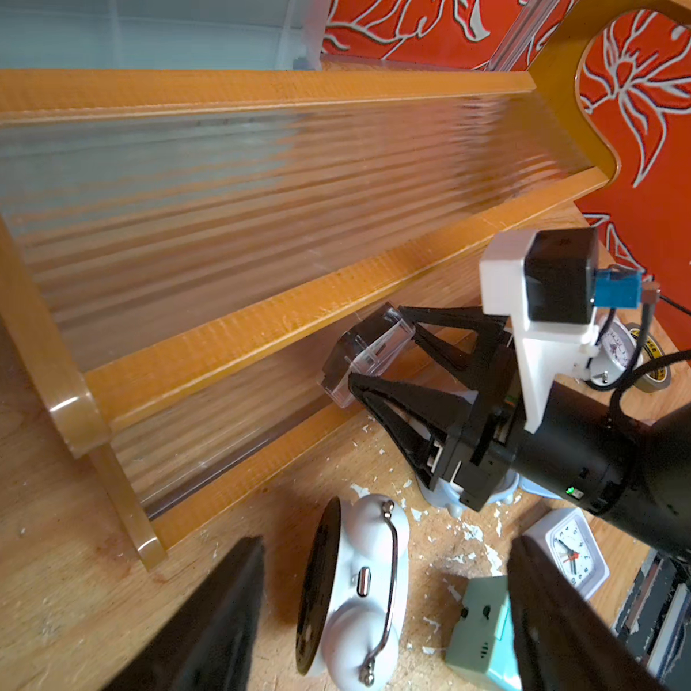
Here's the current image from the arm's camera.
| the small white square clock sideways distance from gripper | 16cm right |
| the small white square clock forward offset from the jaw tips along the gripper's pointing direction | 18cm |
